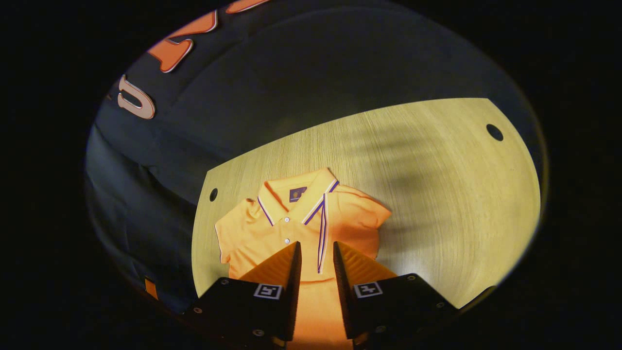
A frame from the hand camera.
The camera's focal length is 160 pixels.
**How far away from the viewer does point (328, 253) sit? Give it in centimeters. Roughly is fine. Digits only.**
22

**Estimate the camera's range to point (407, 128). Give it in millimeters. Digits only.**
265

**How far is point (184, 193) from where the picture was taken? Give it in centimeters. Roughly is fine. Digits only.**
54

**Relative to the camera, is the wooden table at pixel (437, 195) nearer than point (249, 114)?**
yes

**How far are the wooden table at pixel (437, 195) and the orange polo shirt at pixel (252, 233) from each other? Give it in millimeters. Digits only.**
368

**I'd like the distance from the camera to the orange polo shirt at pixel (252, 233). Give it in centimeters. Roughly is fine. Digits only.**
31

